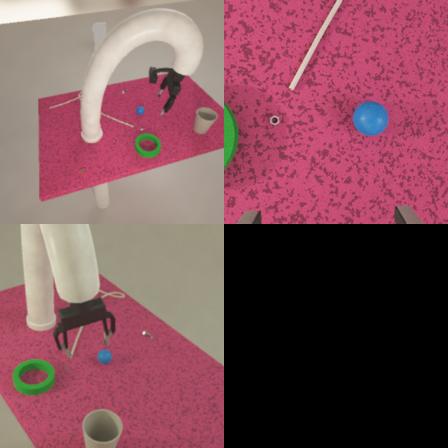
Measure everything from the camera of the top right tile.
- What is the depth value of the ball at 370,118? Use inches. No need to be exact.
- ~10 in
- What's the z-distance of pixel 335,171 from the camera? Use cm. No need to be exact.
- ~27 cm
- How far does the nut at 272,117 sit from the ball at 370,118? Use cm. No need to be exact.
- ~11 cm
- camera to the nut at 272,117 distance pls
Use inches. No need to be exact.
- ~10 in
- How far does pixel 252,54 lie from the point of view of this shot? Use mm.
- ~265 mm
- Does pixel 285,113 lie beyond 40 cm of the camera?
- no
